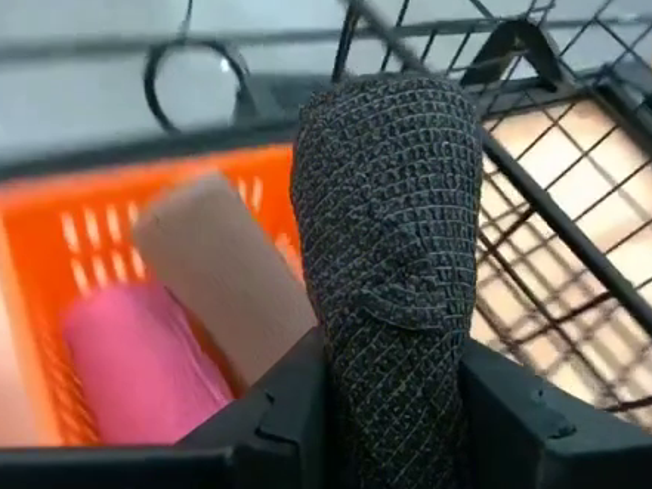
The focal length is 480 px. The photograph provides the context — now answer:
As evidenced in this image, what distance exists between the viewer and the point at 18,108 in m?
1.26

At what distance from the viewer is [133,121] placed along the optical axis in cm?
135.1

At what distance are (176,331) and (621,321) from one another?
267 mm

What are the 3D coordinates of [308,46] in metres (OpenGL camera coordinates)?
(-0.066, 0.750, -1.831)

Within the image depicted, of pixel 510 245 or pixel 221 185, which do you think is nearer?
pixel 221 185

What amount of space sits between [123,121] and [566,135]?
4.085 ft

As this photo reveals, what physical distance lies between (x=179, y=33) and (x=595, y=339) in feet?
5.53

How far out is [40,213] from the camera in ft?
0.51

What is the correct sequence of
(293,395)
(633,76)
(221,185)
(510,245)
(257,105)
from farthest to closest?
(257,105) → (633,76) → (510,245) → (221,185) → (293,395)

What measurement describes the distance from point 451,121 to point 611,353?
250mm

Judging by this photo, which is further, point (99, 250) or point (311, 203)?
point (99, 250)

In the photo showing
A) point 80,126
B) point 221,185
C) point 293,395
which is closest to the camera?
point 293,395

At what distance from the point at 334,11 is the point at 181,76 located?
0.84 m

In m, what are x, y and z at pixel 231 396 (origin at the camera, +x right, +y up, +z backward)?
(-0.029, -0.048, -0.149)

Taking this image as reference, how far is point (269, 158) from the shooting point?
198 millimetres

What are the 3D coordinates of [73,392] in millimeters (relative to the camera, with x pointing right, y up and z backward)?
(-76, -45, -144)

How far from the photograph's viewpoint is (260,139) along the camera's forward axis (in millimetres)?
247

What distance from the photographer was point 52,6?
4.945 ft

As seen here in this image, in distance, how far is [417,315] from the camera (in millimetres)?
78

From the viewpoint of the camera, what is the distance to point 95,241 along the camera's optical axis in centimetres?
17.6

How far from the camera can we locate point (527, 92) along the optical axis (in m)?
0.38

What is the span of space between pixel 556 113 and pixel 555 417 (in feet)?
1.28

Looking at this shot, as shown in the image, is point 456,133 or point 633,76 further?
point 633,76
